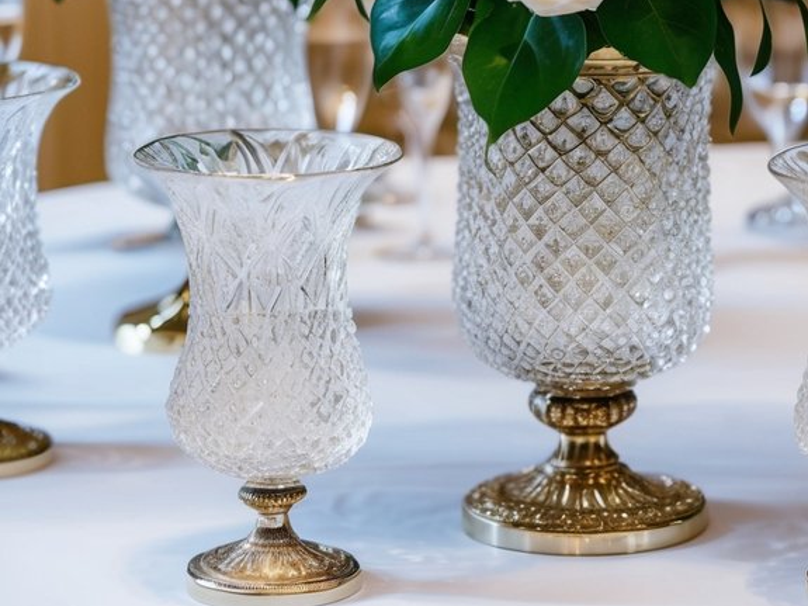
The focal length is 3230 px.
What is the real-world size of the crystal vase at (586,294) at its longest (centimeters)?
23.6cm.
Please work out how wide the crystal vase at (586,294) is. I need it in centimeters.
12.0cm.
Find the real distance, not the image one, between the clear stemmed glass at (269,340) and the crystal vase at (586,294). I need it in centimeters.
16.1cm.
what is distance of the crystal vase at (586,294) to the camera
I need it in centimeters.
152.4cm.
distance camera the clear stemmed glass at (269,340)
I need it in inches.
57.2in.
